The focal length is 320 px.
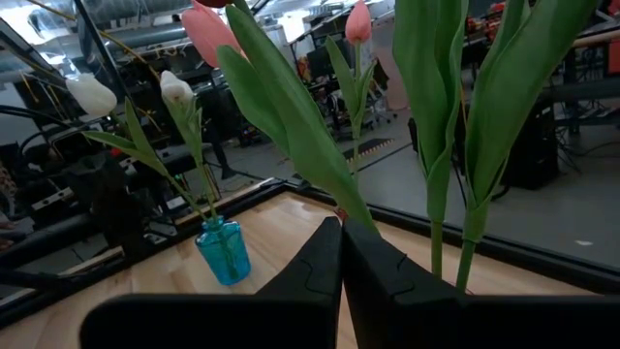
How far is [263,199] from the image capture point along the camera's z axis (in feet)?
2.603

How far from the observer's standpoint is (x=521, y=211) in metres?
1.883

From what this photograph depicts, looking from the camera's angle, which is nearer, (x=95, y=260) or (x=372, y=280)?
(x=372, y=280)

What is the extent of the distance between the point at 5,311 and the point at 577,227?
2.208 metres

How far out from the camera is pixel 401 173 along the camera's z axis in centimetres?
301.8

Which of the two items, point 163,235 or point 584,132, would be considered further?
point 584,132

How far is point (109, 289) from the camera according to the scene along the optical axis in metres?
0.580

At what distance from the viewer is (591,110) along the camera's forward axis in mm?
2303

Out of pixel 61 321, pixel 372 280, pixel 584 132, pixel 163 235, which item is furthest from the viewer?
pixel 584 132

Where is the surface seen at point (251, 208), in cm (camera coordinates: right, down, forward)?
(-15.0, 7.9, 77.0)

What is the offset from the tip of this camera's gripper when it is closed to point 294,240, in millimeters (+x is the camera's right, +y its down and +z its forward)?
(-42, 93, 435)

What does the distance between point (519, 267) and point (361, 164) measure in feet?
10.796

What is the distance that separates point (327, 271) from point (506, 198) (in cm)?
237.3

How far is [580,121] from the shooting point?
7.335 feet

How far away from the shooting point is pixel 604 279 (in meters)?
0.275

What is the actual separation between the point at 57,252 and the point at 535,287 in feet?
3.784

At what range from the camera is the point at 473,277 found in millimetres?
340

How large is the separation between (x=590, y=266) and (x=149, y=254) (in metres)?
0.723

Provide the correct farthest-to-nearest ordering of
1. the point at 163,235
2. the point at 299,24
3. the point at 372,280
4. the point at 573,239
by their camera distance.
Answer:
the point at 299,24 → the point at 573,239 → the point at 163,235 → the point at 372,280

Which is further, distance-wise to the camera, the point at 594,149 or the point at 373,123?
the point at 373,123

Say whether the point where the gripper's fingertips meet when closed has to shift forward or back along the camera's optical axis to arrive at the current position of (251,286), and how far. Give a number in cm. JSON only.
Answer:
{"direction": "forward", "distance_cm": 34.3}

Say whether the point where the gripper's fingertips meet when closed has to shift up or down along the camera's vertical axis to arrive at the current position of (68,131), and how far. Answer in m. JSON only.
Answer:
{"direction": "up", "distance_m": 0.090}

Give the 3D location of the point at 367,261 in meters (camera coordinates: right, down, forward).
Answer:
(0.013, 0.020, 0.073)

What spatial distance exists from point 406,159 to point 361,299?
3402mm

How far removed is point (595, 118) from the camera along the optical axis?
2.233m

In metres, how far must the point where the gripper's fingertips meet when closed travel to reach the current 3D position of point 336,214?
0.494

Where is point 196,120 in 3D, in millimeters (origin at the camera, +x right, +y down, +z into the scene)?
(-178, -85, 480)
